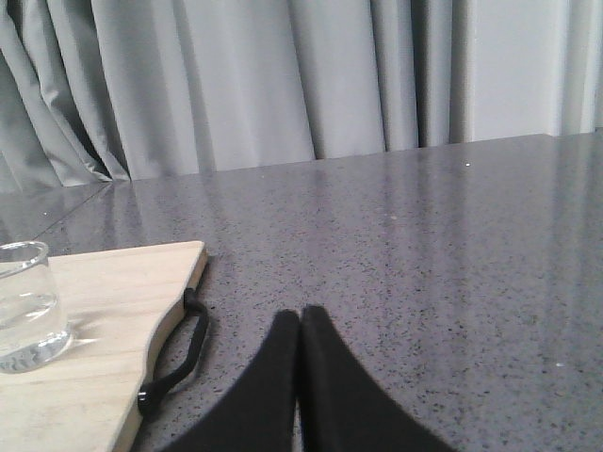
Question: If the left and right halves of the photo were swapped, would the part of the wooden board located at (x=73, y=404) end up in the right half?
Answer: yes

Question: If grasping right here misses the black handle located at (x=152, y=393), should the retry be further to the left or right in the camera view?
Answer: left

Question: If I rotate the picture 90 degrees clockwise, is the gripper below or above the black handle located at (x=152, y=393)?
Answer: below

